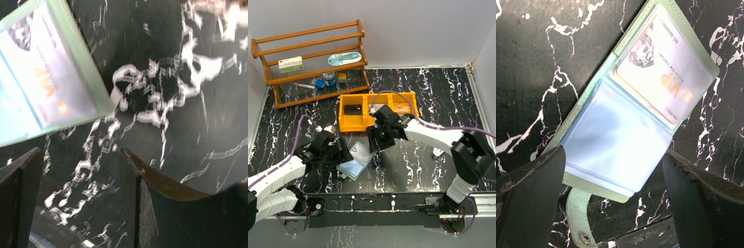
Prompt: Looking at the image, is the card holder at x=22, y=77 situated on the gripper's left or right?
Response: Left

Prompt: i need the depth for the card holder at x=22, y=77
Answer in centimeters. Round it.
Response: Approx. 19 centimeters

